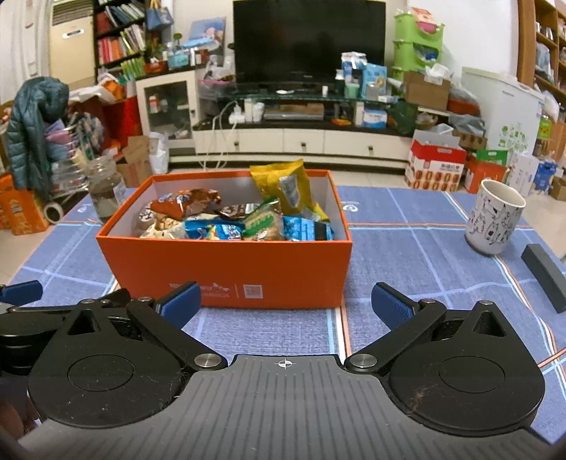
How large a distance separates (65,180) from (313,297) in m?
1.539

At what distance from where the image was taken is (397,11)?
4.618ft

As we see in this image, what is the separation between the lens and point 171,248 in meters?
0.249

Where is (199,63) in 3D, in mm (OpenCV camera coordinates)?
(-590, -1056, 1460)

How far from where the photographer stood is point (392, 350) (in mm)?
61

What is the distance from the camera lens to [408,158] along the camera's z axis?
4.876 ft

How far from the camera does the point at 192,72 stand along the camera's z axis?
139.8cm

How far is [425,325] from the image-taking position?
70 millimetres

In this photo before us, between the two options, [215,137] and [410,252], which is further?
[215,137]

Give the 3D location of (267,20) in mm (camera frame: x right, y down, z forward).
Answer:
(-137, -1330, 1373)

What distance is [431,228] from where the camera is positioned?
438mm

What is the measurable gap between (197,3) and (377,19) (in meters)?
1.439

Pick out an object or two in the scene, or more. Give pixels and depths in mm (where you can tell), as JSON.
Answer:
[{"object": "ceramic cup", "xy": [493, 216], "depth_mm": 329}, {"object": "yellow bag", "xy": [283, 187], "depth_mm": 335}, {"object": "blue checked tablecloth", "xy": [407, 283], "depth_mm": 333}, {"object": "dark flat bar", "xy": [544, 283]}, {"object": "orange box", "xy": [226, 269], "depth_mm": 263}]

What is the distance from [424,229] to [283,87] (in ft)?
4.810

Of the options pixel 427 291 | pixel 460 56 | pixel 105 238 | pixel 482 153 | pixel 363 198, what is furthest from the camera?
pixel 460 56

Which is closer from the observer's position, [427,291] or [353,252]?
[427,291]

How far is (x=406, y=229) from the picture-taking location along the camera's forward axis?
1.430 ft

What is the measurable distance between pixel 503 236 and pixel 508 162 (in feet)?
5.398
